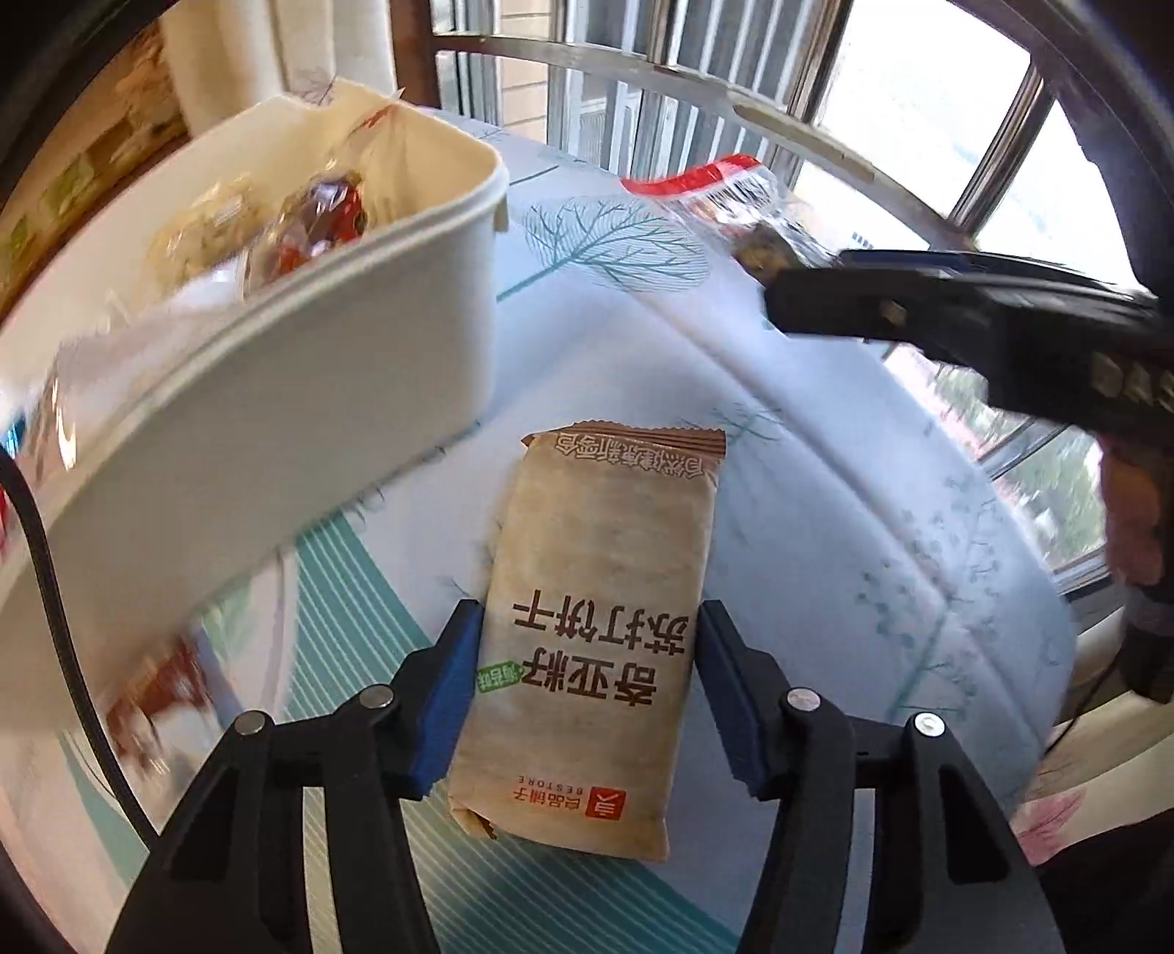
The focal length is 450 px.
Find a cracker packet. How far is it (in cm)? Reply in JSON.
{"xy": [595, 624], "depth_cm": 10.7}
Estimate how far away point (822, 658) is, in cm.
11.8
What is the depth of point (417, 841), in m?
0.091
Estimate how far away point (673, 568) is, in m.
0.114
